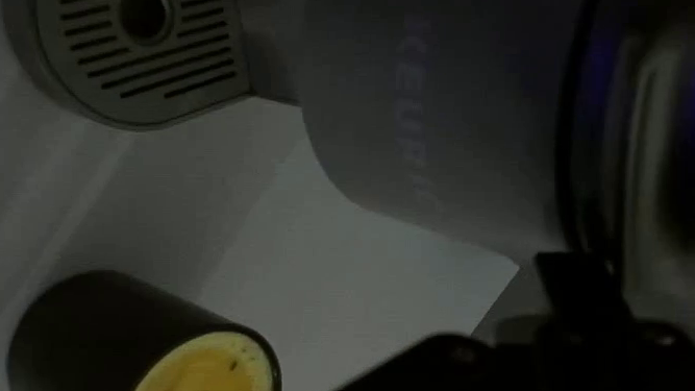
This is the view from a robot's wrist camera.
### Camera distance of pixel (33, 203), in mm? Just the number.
368

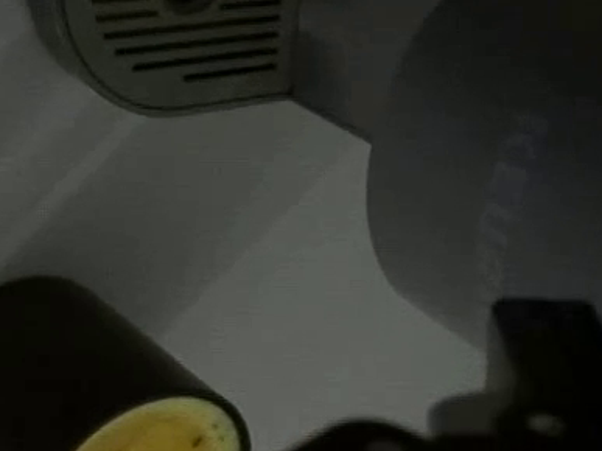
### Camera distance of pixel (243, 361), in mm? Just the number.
527

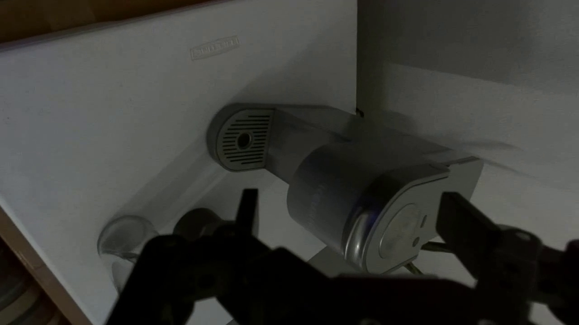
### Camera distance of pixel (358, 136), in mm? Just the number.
434

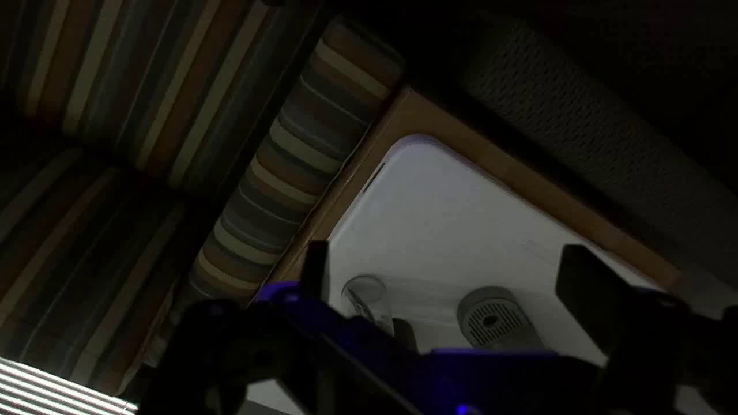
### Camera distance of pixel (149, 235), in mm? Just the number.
788

